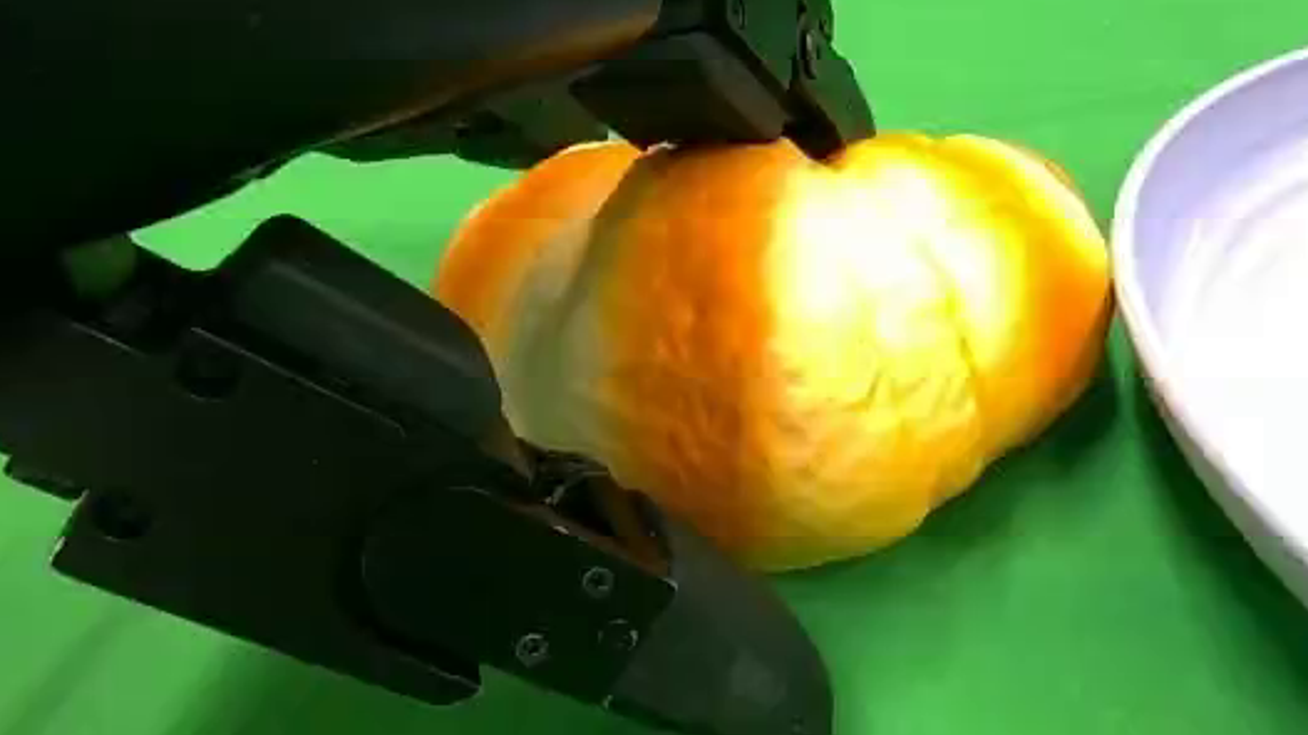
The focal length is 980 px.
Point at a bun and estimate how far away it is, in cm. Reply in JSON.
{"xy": [792, 336], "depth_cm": 11.0}
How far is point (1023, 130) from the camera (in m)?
0.23
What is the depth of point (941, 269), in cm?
12.1
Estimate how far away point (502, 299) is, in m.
0.14
